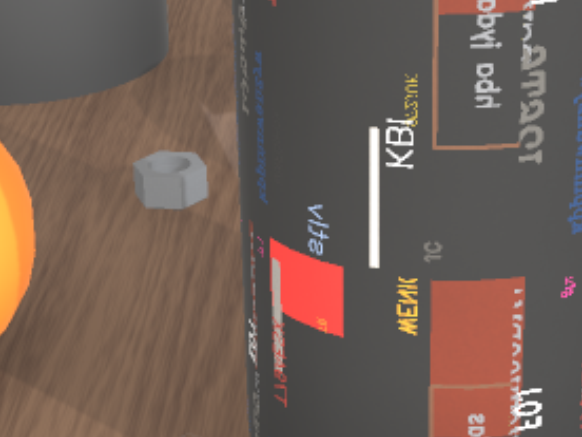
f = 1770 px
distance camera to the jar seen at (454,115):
10.3 inches
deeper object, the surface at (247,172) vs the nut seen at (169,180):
the nut seen at (169,180)
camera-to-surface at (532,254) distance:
10.7 inches
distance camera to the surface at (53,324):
14.8 inches
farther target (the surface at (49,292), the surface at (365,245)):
the surface at (49,292)
